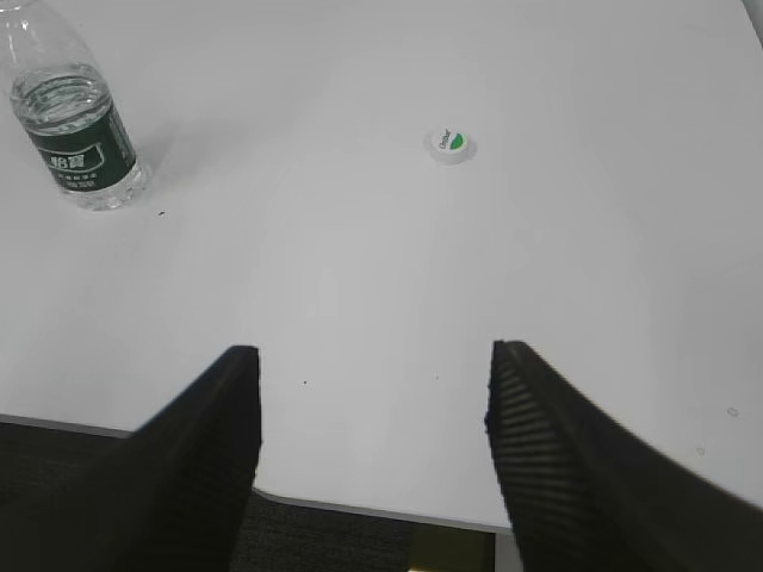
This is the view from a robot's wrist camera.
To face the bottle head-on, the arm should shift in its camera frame up.
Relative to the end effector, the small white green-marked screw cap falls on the right.
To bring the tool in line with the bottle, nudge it left.
